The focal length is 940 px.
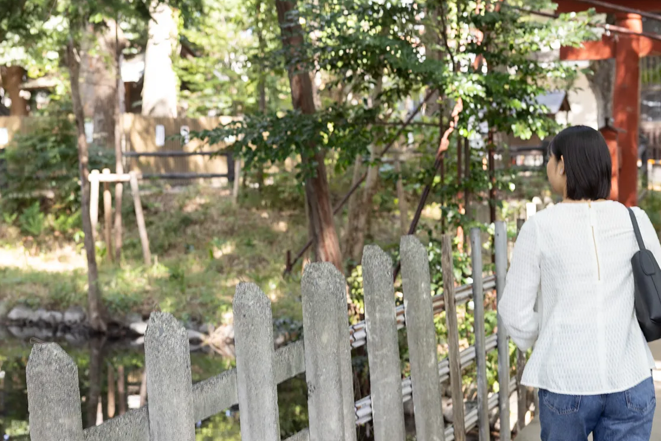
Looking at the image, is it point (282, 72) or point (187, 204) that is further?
point (187, 204)

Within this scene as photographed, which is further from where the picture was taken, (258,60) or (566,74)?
(258,60)

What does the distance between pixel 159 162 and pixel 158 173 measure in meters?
0.64

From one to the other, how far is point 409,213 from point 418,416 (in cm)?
1310

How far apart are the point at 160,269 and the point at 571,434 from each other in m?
12.4

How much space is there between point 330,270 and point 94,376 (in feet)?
27.6

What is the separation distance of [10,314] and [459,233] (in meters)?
8.25

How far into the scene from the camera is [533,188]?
17.3 m

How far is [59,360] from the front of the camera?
2.27 metres

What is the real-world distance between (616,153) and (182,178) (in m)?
12.4

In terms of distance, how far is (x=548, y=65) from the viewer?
7.44 m

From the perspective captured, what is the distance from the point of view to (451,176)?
7.78m

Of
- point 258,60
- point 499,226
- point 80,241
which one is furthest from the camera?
point 80,241

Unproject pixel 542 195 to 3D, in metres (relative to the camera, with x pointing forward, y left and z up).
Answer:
(15.62, -3.54, 0.41)

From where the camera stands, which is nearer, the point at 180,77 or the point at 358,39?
the point at 358,39

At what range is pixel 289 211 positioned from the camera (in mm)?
17081

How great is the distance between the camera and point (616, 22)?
1162 cm

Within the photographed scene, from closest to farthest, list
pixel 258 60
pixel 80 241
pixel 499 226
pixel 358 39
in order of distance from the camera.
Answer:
pixel 499 226 < pixel 358 39 < pixel 258 60 < pixel 80 241

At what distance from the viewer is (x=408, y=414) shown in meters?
9.28

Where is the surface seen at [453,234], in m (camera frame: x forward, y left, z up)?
(7.82, -1.02, -0.12)

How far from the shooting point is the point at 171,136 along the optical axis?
8.38m

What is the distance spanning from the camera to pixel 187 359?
2614 millimetres

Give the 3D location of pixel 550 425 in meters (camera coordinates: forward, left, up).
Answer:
(3.16, -0.74, -0.69)
